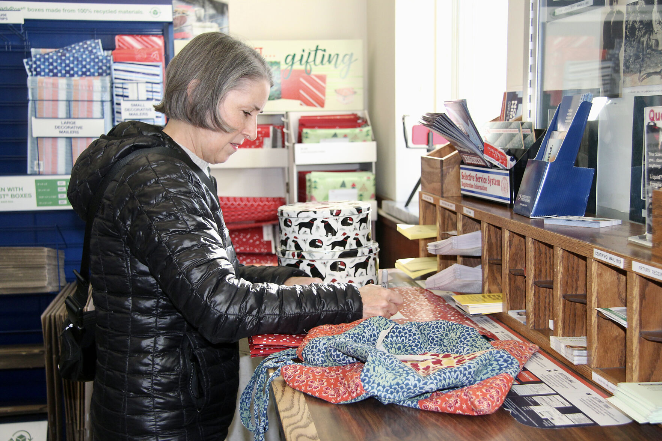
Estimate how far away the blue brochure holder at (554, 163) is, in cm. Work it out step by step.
Endpoints: (578, 95), (547, 217)
Physical size ~ 31.1 cm
Size in the image = sqrt((578 - 547)**2 + (217 - 95)**2) = 126 px
Focal length ~ 550 px
Depth = focal length * physical size / size in the image = 550 * 31.1 / 126 = 135.8 cm
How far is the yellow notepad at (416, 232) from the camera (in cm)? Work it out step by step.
Endpoints: (396, 229), (436, 230)
Physical size ~ 15.1 cm
Size in the image = sqrt((436 - 396)**2 + (230 - 229)**2) = 40 px
Depth = focal length * physical size / size in the image = 550 * 15.1 / 40 = 207.6 cm
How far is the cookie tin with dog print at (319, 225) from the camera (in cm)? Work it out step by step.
Endpoints: (279, 227), (370, 223)
Physical size ~ 31.0 cm
Size in the image = sqrt((370 - 279)**2 + (227 - 223)**2) = 91 px
Depth = focal length * physical size / size in the image = 550 * 31.0 / 91 = 187.4 cm
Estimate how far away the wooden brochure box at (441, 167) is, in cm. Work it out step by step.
Endpoints: (448, 143), (448, 196)
Physical size ~ 18.6 cm
Size in the image = 196 - 143 = 53 px
Depth = focal length * physical size / size in the image = 550 * 18.6 / 53 = 193.0 cm
